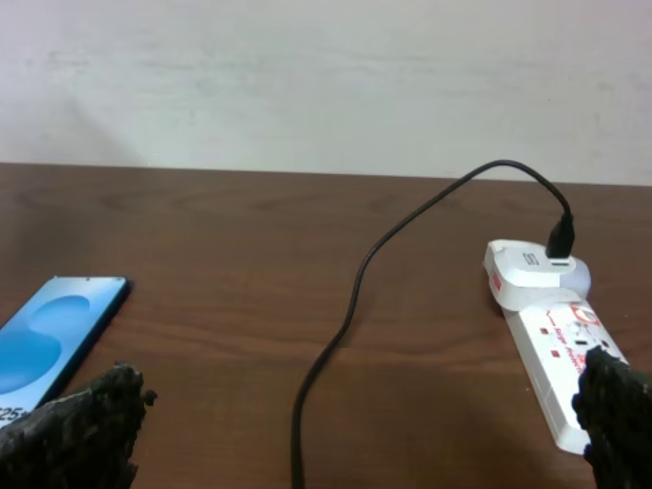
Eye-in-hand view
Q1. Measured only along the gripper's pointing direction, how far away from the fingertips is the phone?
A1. Around 166 mm

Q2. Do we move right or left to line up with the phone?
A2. Left

